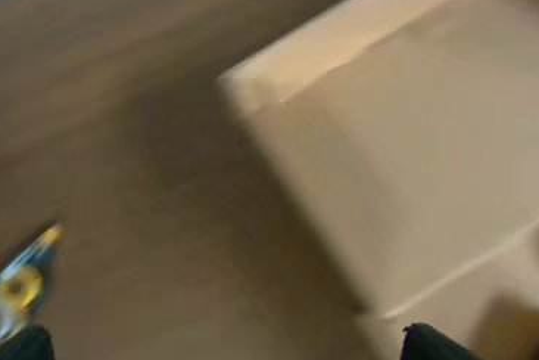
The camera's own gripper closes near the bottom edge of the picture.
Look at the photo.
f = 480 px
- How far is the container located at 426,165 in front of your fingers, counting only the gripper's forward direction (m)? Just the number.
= 0.148
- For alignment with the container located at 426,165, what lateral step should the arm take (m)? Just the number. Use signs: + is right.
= 0.097
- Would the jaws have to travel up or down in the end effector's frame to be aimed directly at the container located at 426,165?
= down
